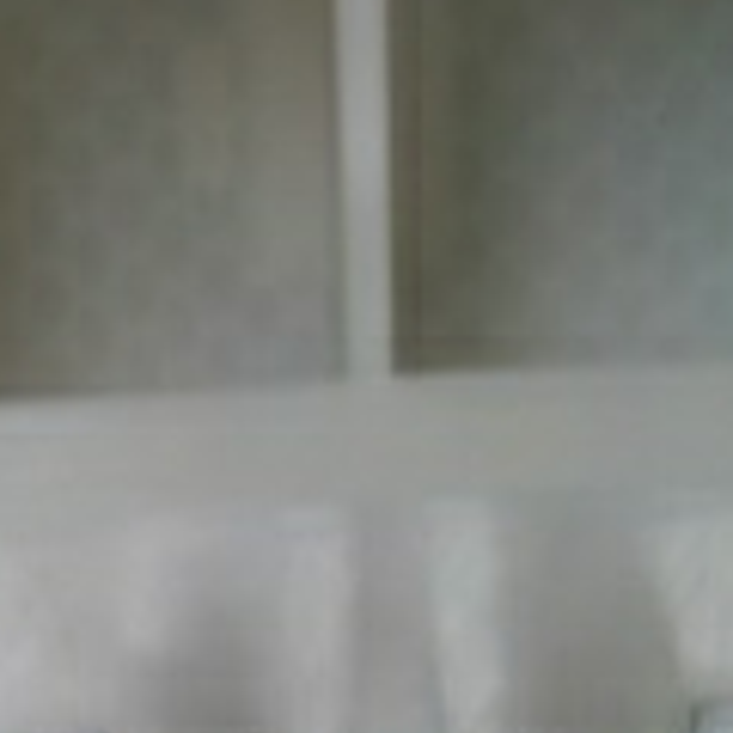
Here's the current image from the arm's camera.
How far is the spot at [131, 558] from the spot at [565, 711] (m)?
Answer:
0.033 m
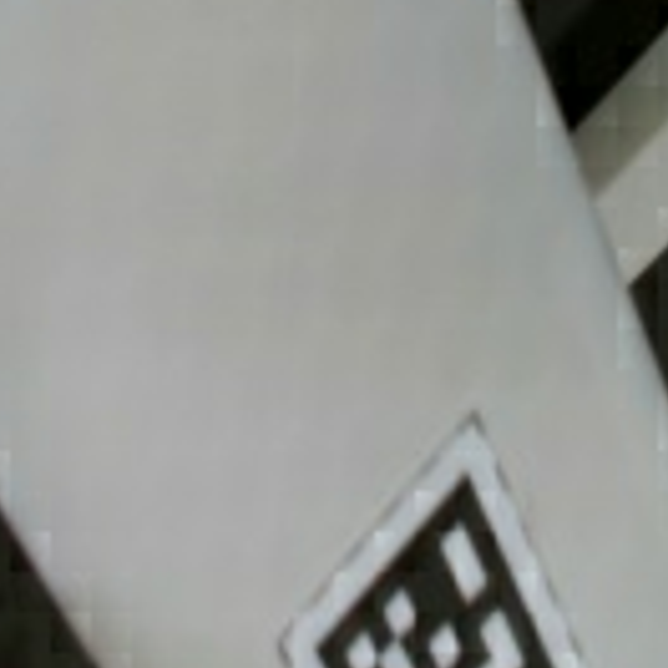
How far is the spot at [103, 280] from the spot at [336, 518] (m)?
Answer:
0.026 m
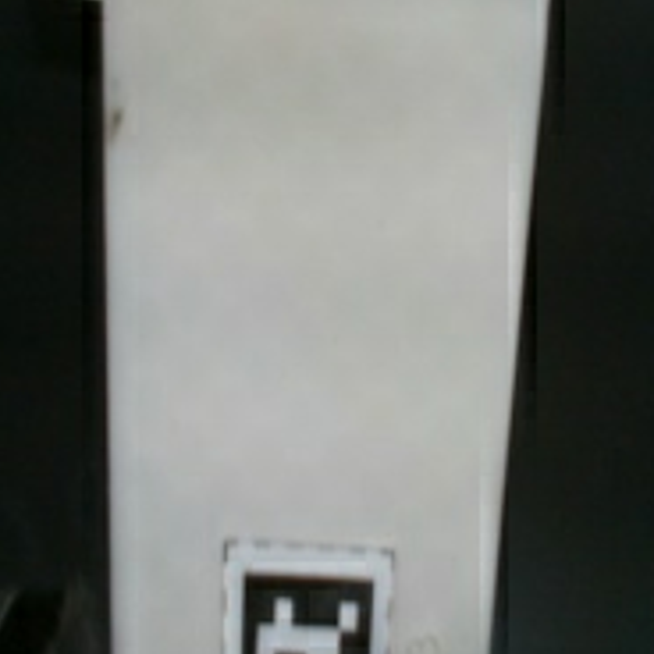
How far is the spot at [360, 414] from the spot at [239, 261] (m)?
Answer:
0.021 m
